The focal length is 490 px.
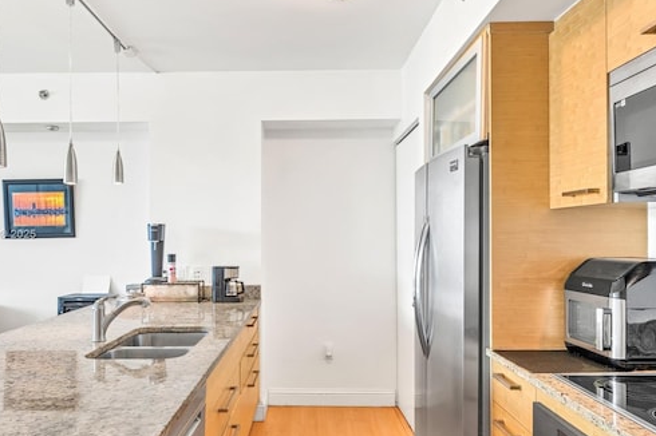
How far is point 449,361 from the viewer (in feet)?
6.96

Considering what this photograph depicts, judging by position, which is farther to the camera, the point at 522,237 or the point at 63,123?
the point at 63,123

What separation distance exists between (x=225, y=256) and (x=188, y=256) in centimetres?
28

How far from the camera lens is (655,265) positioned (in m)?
1.74

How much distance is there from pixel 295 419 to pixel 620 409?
2671 mm

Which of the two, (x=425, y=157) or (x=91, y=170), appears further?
(x=91, y=170)

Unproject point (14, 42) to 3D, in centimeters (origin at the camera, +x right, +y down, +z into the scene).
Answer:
(-197, -110, 298)

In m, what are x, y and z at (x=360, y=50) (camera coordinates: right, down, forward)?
(0.21, -1.10, 3.28)

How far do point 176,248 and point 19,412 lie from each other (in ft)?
8.08

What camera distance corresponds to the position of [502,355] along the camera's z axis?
1900mm

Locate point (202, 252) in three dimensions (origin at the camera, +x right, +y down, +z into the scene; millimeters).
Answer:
(-922, 251, 3541)

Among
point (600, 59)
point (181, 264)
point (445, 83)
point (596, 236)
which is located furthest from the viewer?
point (181, 264)

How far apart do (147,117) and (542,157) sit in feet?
8.99

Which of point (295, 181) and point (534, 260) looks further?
point (295, 181)

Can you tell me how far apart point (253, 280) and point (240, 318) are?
919mm

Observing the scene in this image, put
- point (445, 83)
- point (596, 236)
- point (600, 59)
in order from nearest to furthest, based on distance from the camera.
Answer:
point (600, 59)
point (596, 236)
point (445, 83)

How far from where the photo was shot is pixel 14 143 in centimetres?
393

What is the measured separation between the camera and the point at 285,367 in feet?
12.9

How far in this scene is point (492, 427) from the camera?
1927mm

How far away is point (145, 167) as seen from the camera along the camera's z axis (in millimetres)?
3989

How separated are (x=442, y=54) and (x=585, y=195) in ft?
3.89

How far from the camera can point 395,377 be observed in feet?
12.9

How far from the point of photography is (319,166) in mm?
3993
